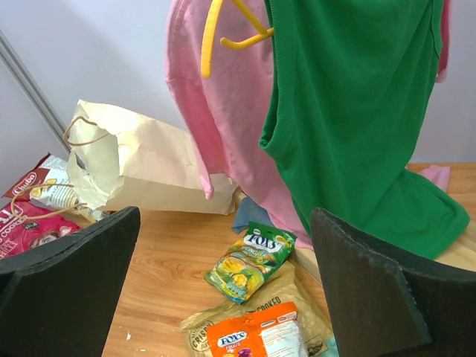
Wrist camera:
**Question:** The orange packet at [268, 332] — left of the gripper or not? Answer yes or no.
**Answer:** No.

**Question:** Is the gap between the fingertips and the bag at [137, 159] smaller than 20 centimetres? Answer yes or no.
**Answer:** No.

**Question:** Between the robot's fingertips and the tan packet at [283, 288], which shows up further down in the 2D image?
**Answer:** The tan packet at [283, 288] is further down in the 2D image.

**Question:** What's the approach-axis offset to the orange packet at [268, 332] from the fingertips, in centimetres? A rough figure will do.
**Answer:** Roughly 1 centimetre ahead of the tips.

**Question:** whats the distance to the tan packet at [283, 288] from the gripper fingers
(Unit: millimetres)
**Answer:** 355 millimetres away.

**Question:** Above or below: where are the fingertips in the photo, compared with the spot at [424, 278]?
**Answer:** The fingertips appear above the spot at [424, 278] in the photo.

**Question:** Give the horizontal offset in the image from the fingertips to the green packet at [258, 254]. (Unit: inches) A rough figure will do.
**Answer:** Approximately 2 inches right.

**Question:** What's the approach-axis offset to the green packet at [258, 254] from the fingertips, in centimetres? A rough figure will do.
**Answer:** 15 centimetres.

